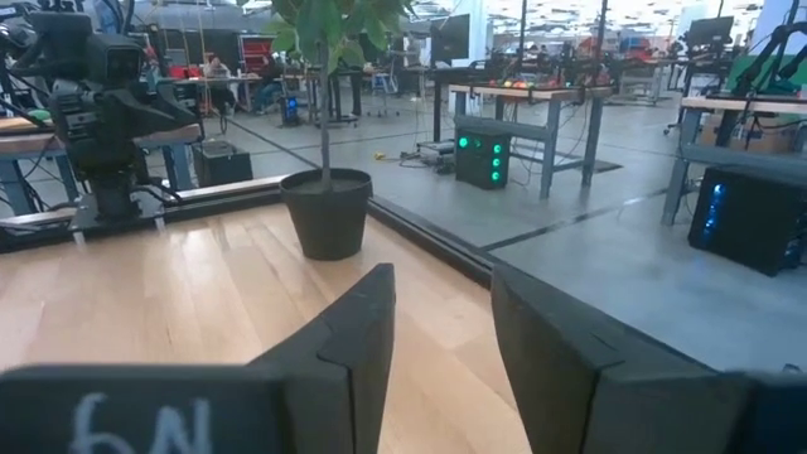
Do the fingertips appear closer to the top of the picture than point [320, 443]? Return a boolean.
True.

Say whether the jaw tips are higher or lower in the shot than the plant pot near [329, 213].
In the shot, the jaw tips appear lower than the plant pot near [329, 213].

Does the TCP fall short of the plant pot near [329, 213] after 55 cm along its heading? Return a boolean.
false

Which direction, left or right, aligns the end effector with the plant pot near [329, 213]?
The plant pot near [329, 213]? left.

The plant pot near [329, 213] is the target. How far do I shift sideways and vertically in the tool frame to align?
The gripper should go 10.3 cm left and 10.6 cm down.

